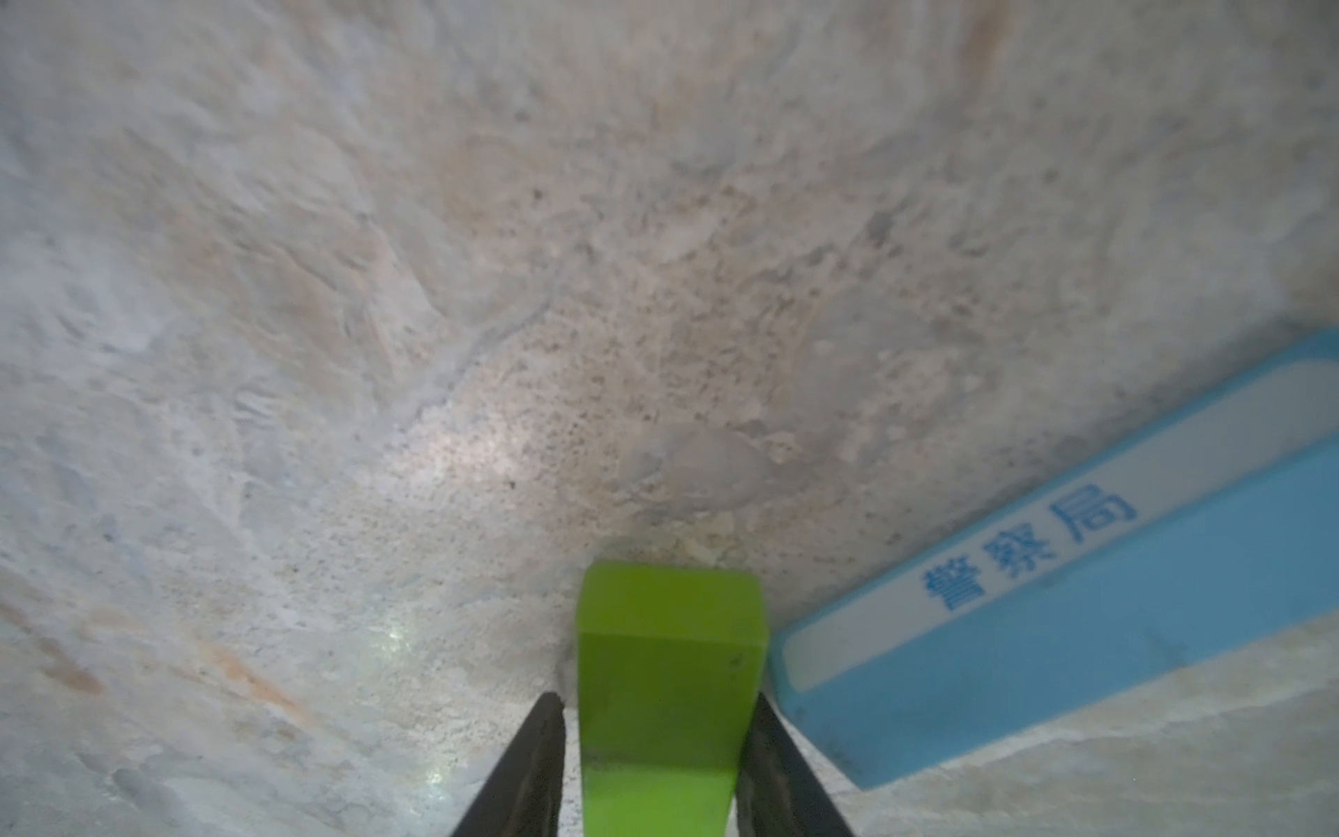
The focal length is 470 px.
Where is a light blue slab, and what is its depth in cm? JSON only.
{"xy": [1164, 556], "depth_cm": 6.0}
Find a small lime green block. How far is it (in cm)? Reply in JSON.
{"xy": [671, 626], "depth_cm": 7.3}
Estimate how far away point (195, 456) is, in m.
0.079
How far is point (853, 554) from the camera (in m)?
0.081
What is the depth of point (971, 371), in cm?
6.6
